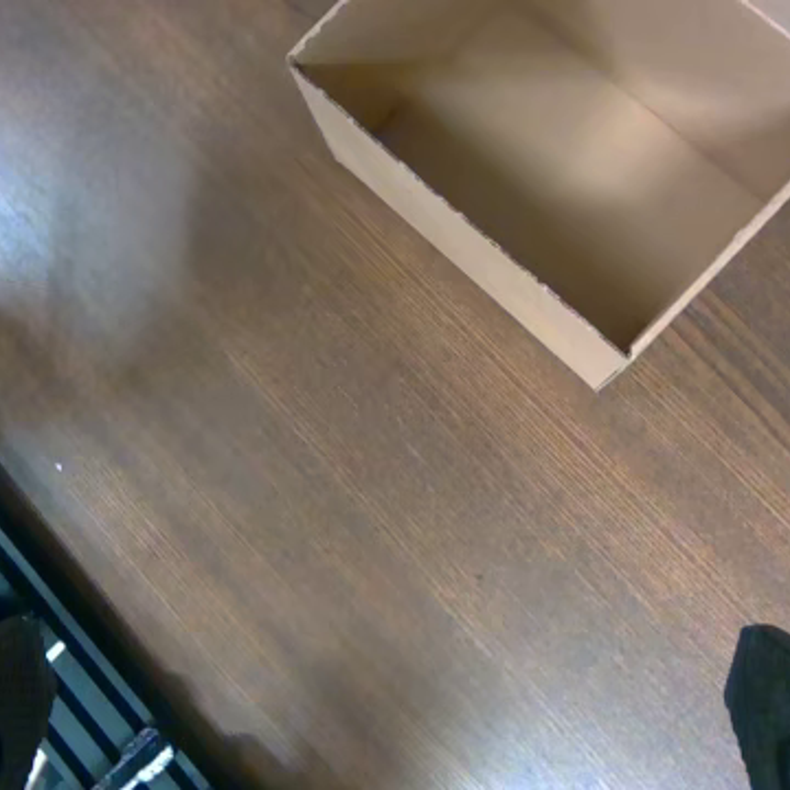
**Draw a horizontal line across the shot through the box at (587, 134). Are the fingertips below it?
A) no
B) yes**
B) yes

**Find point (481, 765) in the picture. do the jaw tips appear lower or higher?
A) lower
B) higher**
B) higher

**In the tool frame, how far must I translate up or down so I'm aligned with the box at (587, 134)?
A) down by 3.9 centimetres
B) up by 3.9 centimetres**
B) up by 3.9 centimetres

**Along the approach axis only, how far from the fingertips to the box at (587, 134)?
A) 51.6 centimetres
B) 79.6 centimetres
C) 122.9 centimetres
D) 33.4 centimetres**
D) 33.4 centimetres

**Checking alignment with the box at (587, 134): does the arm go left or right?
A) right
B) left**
A) right

